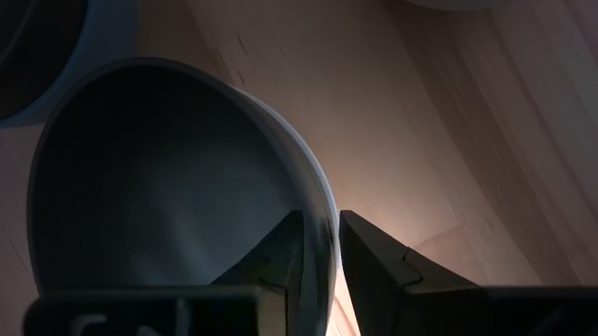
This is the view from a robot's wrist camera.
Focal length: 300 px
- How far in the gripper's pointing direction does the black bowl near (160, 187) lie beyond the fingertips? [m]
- 0.05 m
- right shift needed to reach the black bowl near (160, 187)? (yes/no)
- no
